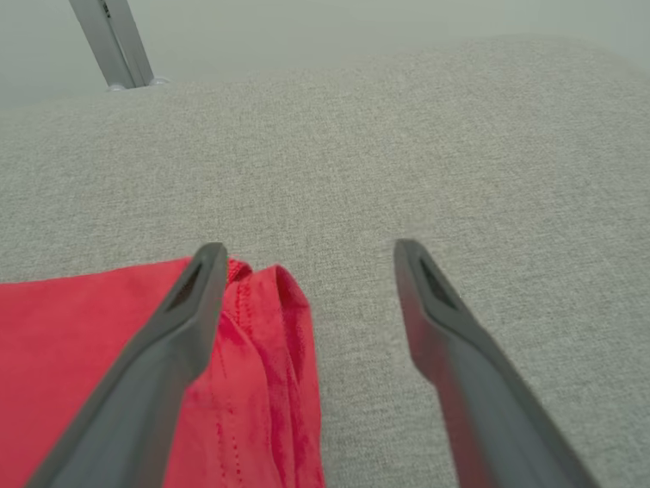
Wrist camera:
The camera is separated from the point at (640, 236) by 21.8 cm.
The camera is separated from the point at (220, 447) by 12.5 cm.
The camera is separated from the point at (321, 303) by 19.4 cm.
